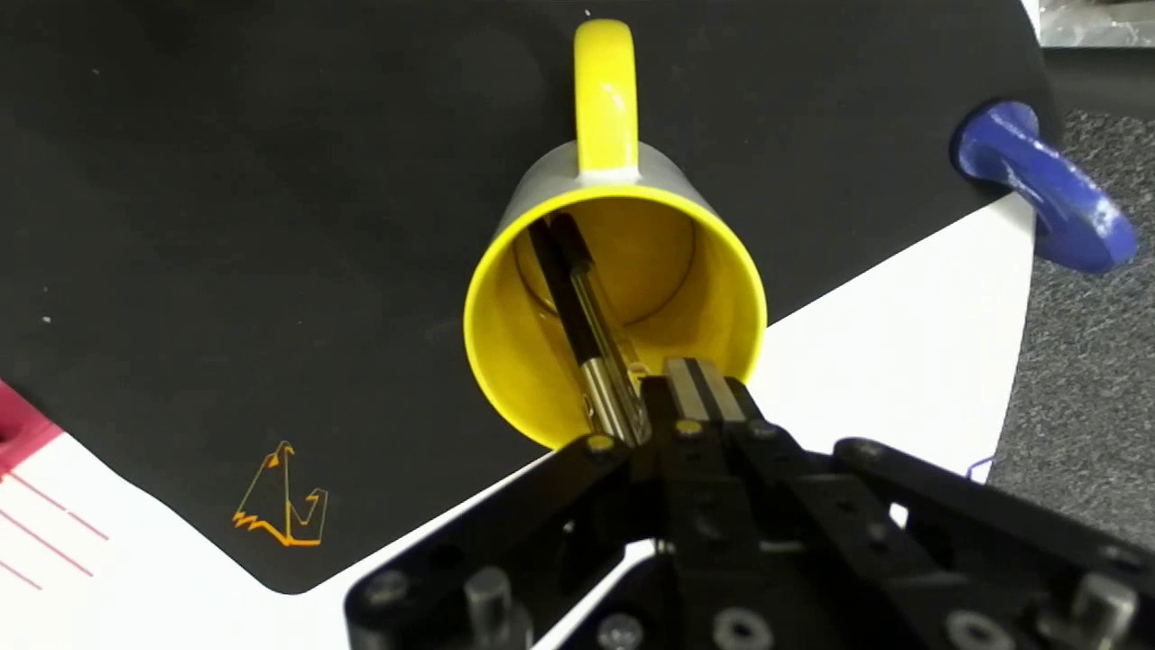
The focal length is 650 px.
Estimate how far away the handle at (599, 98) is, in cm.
17.0
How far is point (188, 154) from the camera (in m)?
0.263
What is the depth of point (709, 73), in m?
0.244
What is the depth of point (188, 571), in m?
0.366
